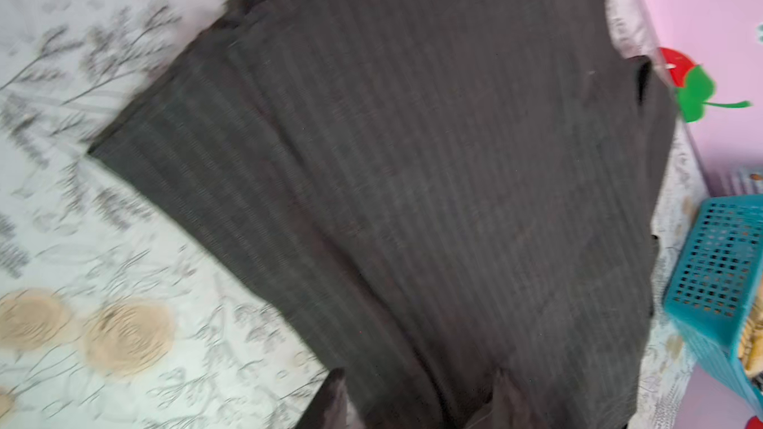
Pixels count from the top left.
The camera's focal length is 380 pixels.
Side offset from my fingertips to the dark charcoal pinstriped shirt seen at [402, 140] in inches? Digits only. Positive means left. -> 0.5
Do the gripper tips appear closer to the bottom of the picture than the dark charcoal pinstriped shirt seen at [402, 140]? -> yes
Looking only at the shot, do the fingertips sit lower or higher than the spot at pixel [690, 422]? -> higher
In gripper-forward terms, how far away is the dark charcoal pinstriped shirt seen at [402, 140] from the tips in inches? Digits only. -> 7.5
